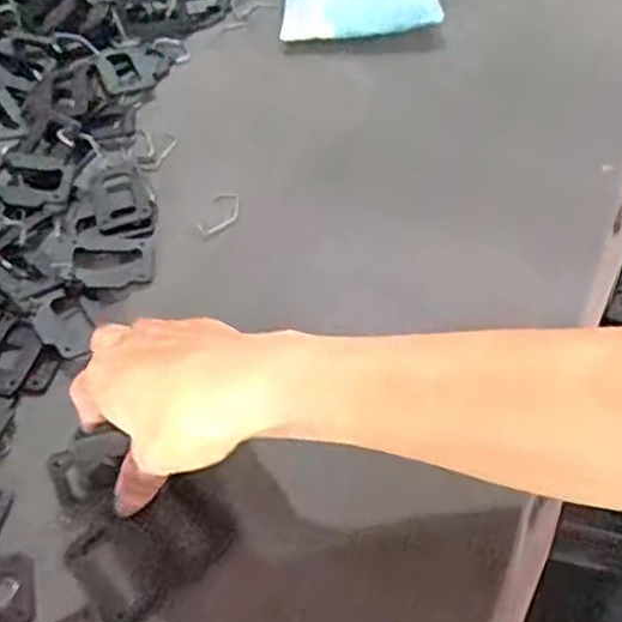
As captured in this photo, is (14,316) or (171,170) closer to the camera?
(14,316)

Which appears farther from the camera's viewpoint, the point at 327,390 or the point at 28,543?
the point at 28,543

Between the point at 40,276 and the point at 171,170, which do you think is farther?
the point at 171,170

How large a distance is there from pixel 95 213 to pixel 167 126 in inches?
3.60

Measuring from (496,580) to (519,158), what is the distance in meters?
0.338

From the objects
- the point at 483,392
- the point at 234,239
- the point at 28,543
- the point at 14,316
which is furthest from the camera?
the point at 234,239

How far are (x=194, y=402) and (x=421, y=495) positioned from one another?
11.7 centimetres

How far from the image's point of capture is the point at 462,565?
340mm

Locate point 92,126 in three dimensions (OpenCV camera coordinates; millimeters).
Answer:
(-149, -126, 549)

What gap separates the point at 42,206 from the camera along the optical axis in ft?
1.674

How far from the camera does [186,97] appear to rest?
55.9cm

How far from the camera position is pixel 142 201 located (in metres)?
0.507

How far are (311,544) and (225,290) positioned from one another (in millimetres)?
219

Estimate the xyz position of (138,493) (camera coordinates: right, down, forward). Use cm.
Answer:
(-8.2, 8.7, 37.6)

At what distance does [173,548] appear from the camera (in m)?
0.370

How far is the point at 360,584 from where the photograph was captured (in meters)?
0.347

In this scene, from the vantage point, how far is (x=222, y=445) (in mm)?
315

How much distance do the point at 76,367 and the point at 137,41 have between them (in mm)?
283

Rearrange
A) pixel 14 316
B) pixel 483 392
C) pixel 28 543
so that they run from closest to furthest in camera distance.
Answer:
pixel 483 392 → pixel 28 543 → pixel 14 316

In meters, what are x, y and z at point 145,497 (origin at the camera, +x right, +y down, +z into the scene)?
(-0.078, 0.089, 0.375)

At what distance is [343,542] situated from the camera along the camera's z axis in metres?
0.356

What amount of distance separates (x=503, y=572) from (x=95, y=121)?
1.322 ft

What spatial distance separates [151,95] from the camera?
0.570 meters
